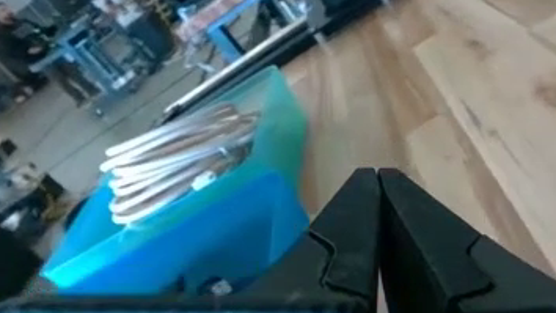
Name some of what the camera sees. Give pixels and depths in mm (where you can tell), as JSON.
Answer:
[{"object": "light green bin", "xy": [283, 118], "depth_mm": 507}, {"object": "pale cable", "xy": [181, 158]}, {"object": "blue bin", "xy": [186, 236], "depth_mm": 410}]

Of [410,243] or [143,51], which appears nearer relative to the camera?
[410,243]

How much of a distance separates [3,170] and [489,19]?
5.171 meters

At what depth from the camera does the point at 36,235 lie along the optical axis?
4110 mm

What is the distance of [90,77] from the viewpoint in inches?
210.32

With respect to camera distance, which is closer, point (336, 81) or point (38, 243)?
point (336, 81)

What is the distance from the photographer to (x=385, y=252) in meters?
0.090

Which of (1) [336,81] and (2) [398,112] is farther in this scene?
(1) [336,81]

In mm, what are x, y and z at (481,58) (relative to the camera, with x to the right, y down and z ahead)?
(183, -87, 434)

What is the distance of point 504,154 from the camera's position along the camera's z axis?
330 millimetres

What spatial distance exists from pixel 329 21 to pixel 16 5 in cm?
508.9

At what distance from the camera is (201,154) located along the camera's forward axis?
1.542 ft

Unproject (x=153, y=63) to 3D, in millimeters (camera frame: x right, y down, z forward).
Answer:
(-1308, -994, 5527)

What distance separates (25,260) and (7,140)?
1874 mm

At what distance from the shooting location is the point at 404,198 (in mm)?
89

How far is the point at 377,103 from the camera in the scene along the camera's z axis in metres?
0.499

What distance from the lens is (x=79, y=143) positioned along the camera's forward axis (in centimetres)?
530.2
